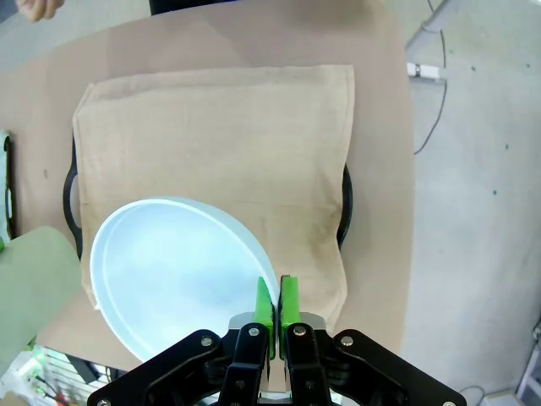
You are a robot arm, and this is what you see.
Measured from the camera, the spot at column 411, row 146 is 0.376 m away.
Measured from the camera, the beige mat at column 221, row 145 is 0.395 m away.
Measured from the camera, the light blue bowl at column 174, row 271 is 0.161 m away.
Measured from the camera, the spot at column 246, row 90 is 0.384 m away.
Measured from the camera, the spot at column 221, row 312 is 0.166 m away.
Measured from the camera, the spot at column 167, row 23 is 0.385 m away.
